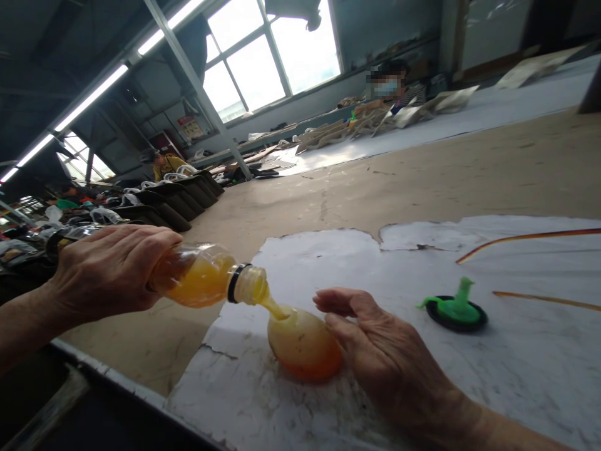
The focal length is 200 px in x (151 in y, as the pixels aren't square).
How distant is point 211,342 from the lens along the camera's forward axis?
241mm

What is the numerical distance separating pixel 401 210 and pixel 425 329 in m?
0.282

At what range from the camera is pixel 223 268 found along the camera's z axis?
146 millimetres

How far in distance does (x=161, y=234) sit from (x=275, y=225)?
0.390m

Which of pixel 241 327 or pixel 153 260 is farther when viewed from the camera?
pixel 241 327

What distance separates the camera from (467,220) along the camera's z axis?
0.390 metres

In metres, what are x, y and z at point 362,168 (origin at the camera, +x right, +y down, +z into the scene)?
(0.185, -0.240, 0.728)

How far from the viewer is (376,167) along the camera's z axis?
27.69 inches

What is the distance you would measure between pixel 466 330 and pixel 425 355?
0.287ft

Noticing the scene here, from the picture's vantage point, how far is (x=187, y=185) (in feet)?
2.325

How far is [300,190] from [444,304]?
532 mm

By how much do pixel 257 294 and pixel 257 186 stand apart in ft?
2.552

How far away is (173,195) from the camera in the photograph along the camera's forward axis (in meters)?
0.652

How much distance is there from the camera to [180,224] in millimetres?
616

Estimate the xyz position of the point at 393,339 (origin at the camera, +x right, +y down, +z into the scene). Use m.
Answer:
(0.060, 0.105, 0.162)

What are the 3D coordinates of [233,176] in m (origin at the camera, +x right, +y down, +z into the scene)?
(-0.355, -0.352, 1.032)

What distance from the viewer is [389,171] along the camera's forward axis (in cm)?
65.0

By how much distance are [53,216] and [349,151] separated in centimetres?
330.4

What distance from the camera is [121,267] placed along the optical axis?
11.2cm

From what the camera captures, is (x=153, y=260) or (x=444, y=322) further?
(x=444, y=322)
